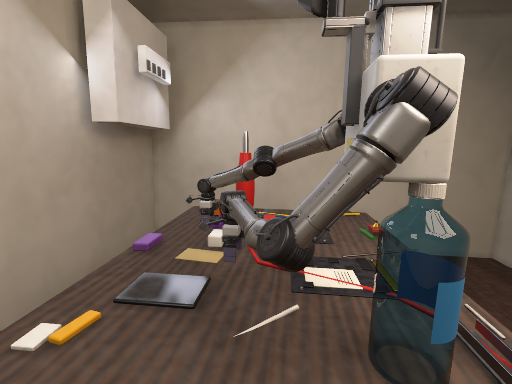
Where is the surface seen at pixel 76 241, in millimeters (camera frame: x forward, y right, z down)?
(2269, -1482, 409)

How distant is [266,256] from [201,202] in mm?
761

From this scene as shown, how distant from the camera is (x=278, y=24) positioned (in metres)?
3.115

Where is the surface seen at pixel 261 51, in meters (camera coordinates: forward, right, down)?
(3.181, 0.064, -1.627)

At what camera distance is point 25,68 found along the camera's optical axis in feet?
5.832

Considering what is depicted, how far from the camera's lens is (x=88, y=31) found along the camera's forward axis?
6.940 ft

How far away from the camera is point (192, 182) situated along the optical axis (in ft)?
11.558

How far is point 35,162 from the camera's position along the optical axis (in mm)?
1871

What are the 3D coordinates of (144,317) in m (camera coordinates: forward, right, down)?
(0.895, -0.363, 0.409)

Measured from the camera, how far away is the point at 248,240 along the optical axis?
0.678 meters

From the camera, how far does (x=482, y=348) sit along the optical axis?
0.712 m

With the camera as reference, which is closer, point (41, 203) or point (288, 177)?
point (41, 203)

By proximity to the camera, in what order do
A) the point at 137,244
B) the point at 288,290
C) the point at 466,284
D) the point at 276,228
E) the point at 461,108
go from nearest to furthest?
1. the point at 276,228
2. the point at 288,290
3. the point at 137,244
4. the point at 466,284
5. the point at 461,108

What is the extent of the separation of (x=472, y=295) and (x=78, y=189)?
352.2 centimetres

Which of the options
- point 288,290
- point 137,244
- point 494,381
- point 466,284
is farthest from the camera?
point 466,284

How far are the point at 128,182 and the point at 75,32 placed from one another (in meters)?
1.422

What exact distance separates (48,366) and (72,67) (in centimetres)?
224.5

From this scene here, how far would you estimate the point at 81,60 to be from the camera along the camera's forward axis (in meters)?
2.257

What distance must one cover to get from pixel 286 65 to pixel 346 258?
8.348 ft

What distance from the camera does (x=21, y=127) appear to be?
5.787 feet

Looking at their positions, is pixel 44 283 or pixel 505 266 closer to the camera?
pixel 44 283

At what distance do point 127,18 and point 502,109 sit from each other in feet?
12.742

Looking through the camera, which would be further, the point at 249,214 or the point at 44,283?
the point at 44,283
